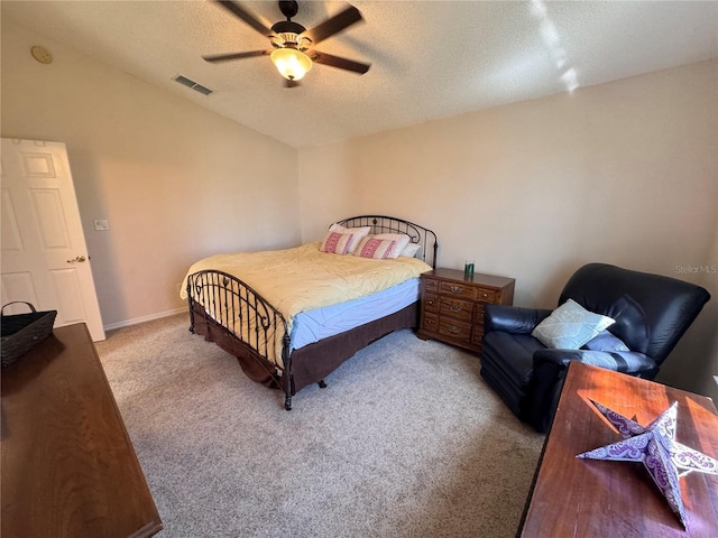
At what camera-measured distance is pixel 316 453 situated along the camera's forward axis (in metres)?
1.79

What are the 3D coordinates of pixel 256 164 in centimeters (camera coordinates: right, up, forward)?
(-156, 159, 445)

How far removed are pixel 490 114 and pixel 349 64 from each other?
1728mm

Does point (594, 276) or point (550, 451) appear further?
point (594, 276)

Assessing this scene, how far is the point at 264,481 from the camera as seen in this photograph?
1.61 meters

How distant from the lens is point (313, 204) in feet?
16.3

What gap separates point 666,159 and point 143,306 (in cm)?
540

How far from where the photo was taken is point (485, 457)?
1763 mm

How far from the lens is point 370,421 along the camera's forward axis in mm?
2045

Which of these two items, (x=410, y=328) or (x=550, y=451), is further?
(x=410, y=328)

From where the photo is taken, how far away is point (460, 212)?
133 inches

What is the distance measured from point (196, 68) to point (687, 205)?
442 centimetres

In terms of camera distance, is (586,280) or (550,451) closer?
(550,451)

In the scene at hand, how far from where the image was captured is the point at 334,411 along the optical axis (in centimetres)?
214

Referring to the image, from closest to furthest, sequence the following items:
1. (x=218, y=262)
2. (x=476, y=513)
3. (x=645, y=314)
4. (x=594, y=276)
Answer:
(x=476, y=513) → (x=645, y=314) → (x=594, y=276) → (x=218, y=262)

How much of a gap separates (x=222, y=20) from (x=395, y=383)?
10.5ft

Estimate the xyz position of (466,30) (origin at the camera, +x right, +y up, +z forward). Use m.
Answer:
(0.74, 1.65, 2.03)

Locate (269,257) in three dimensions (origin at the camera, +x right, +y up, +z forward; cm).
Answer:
(-106, 14, 348)

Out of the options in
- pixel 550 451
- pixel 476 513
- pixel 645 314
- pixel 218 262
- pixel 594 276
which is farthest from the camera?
pixel 218 262

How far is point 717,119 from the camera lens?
2.01 m

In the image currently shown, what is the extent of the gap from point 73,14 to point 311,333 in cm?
333

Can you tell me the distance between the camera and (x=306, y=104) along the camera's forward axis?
347 centimetres

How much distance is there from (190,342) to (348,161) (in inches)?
124
